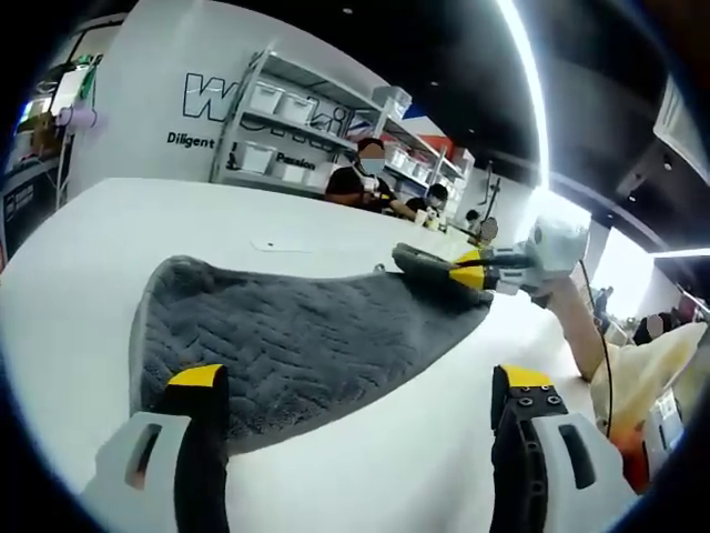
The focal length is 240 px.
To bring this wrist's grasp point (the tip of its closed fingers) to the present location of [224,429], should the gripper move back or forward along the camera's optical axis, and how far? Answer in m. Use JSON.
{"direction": "back", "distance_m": 0.053}

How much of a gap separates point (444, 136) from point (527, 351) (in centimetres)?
539.6

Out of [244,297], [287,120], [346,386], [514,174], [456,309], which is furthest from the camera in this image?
[514,174]

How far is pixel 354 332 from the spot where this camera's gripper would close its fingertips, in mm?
89

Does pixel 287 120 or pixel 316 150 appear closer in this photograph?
pixel 287 120

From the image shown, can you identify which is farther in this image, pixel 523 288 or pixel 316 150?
pixel 316 150

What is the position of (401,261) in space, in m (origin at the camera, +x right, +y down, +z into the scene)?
(0.065, -0.008, 0.363)

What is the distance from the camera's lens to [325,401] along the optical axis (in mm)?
135

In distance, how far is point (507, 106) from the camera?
2.333m

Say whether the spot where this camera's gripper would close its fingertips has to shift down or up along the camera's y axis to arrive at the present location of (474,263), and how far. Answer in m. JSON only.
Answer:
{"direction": "up", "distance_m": 0.054}

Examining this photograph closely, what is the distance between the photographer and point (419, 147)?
3.414 meters

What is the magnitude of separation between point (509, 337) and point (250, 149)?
2201 millimetres

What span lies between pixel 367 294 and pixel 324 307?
70mm

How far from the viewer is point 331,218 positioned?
0.760 meters

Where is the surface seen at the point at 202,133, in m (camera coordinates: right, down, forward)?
(-1.554, -1.316, 1.669)

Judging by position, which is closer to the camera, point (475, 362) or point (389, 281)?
point (475, 362)

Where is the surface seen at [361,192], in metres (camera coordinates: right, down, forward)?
(0.014, -0.529, 1.628)

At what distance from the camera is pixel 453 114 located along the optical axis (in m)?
3.353

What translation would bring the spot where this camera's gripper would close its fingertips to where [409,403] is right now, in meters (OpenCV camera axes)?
(0.044, 0.060, 0.040)

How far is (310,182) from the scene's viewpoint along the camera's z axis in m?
2.260

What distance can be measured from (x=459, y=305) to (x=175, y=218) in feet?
1.722

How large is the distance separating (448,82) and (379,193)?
2.430 metres

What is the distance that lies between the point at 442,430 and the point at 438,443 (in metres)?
0.015

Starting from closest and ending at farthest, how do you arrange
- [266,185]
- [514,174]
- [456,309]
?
[456,309]
[266,185]
[514,174]

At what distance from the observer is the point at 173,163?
159.8 cm

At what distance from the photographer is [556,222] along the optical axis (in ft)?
0.696

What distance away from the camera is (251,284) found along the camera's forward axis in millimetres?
199
